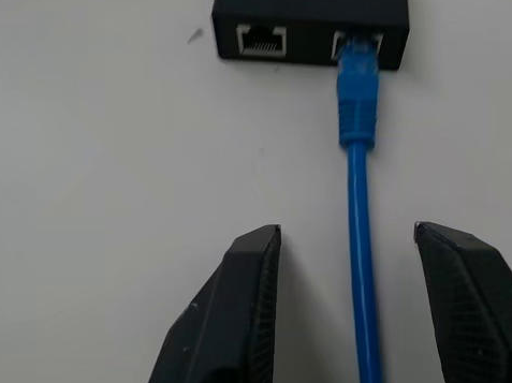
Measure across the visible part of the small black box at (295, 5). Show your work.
True size ≈ 5.5 cm
Edges: (214, 5), (407, 5)
Size in pixels = 407 - 214 = 193 px
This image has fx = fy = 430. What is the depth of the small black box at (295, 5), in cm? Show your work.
Distance from the camera = focal length × true size / size in pixels = 430 × 5.5 / 193 = 12.3 cm
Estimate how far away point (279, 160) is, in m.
0.121
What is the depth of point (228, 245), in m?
0.110
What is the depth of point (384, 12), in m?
0.121
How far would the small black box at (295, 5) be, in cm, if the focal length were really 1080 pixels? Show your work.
Distance from the camera = focal length × true size / size in pixels = 1080 × 5.5 / 193 = 30.8 cm
